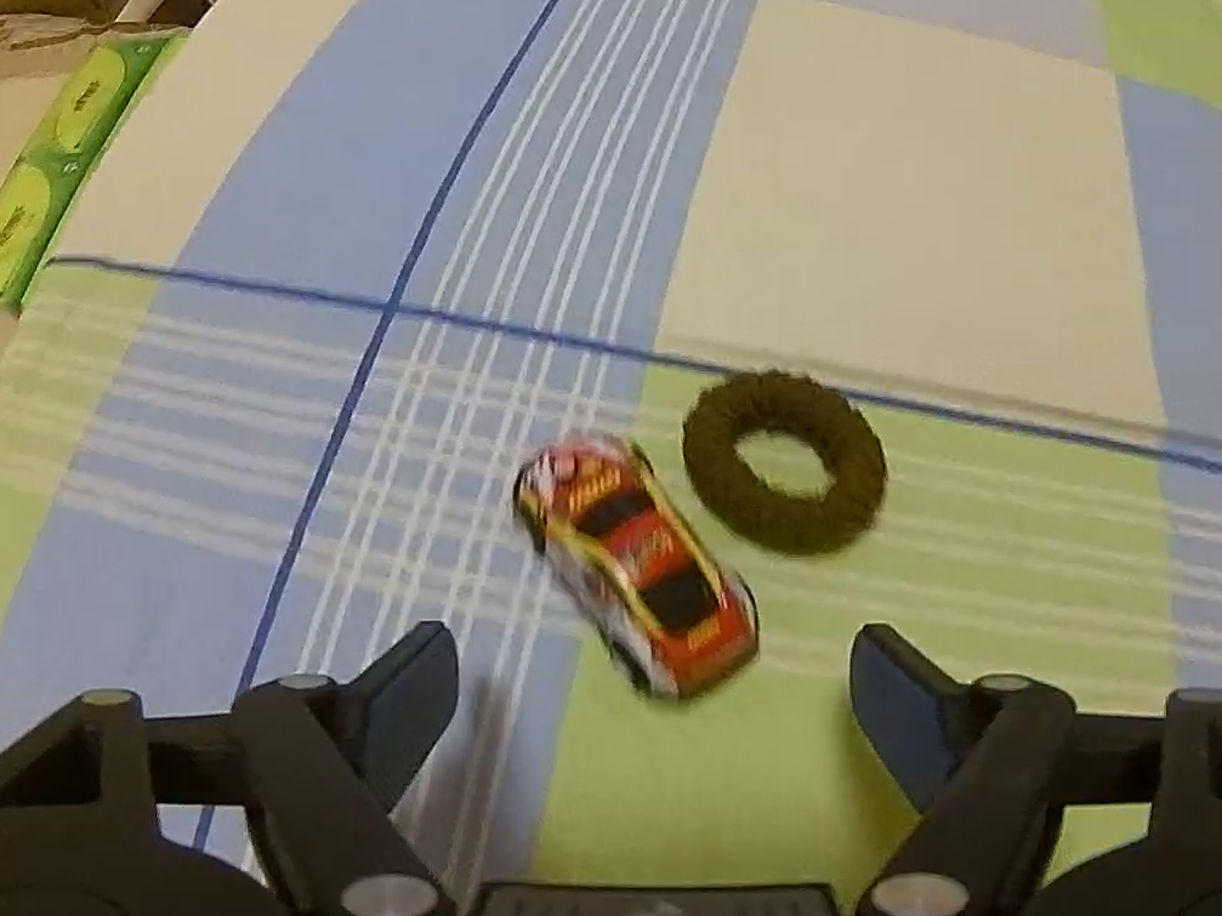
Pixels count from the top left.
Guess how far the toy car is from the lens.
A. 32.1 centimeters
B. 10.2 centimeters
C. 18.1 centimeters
C

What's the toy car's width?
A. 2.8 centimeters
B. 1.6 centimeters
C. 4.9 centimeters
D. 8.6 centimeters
A

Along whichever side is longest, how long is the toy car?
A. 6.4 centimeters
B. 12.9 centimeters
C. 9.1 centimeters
A

